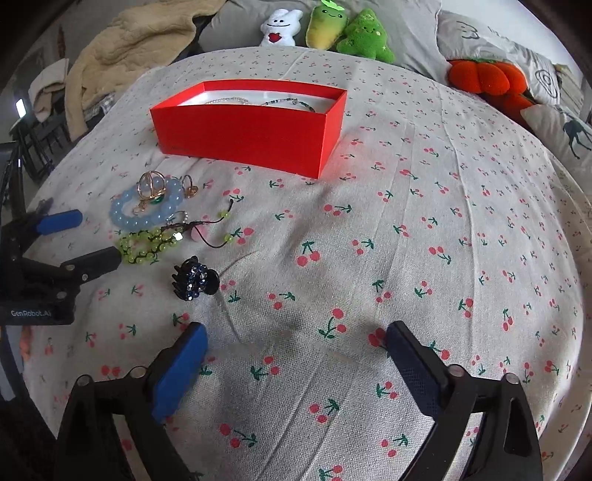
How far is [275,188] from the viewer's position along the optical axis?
0.168m

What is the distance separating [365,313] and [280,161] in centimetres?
13.2

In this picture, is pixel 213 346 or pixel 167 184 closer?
pixel 213 346

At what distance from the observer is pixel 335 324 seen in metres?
0.108

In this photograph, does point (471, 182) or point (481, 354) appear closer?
point (481, 354)

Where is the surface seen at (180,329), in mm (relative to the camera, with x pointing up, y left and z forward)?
(-36, 62, 105)

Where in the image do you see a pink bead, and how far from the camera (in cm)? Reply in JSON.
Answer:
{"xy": [195, 234], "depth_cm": 14.4}

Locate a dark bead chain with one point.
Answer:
[296, 102]

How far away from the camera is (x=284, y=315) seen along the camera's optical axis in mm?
109

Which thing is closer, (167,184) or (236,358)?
(236,358)

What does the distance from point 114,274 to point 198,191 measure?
94 millimetres

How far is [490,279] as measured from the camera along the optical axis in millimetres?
126

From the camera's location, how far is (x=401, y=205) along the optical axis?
15.8cm

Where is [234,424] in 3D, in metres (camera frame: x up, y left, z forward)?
(-0.073, 0.028, 0.080)

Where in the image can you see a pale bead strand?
[231, 99]

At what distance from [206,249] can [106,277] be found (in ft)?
0.265

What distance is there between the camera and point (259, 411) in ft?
0.275

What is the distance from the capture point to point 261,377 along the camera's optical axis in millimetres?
91

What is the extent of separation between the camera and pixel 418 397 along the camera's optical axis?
2.72 inches

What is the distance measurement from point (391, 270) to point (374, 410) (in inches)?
3.20
